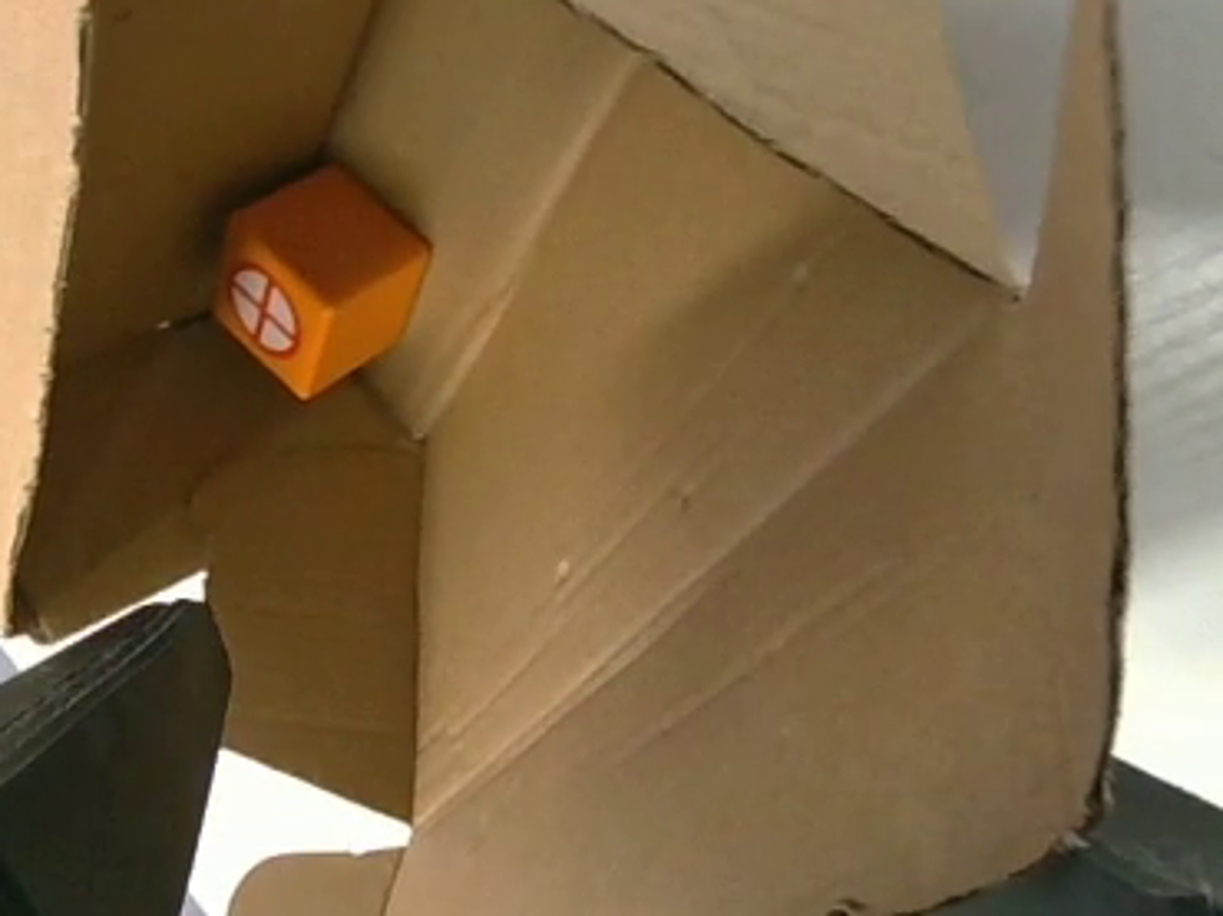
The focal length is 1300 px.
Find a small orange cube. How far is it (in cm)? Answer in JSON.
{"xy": [318, 282], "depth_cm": 23.8}
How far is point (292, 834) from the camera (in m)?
0.51
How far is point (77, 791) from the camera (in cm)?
10.9
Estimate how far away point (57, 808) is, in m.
0.10
